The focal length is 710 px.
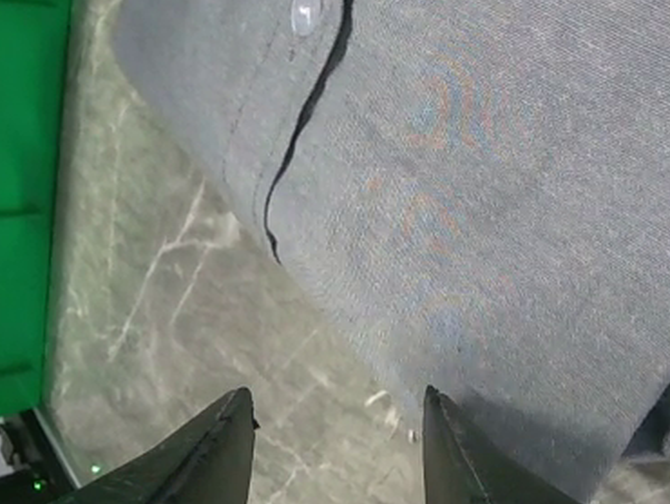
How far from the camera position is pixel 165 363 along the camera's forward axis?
364 mm

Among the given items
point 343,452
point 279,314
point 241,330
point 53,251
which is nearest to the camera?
point 343,452

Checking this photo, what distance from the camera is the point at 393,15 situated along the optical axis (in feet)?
0.516

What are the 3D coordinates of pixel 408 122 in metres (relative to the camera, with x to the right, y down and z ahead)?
(0.016, -0.028, 0.156)

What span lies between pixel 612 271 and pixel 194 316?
0.244m

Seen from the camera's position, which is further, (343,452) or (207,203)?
(207,203)

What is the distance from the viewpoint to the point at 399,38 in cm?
15.7

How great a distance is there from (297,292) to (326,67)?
0.380ft

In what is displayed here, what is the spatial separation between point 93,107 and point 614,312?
1.119ft

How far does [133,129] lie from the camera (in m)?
0.363

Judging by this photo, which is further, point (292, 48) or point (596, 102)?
point (292, 48)

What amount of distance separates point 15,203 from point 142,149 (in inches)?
4.92

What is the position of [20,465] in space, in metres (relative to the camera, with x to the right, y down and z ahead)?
(-0.239, 0.162, 0.534)

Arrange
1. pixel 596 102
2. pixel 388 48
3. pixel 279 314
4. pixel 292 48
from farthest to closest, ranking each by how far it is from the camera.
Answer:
pixel 279 314 → pixel 292 48 → pixel 388 48 → pixel 596 102

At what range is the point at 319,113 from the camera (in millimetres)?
177

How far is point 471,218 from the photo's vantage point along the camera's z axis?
14.4 cm

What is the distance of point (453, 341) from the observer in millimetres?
147

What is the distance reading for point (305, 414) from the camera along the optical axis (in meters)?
0.275

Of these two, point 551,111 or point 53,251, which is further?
point 53,251

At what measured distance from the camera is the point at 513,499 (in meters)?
0.084

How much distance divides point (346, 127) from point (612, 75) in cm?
6.5

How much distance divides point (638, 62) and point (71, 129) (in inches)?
14.46

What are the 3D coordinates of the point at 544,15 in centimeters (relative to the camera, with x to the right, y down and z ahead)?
(3.8, -4.3, 13.3)
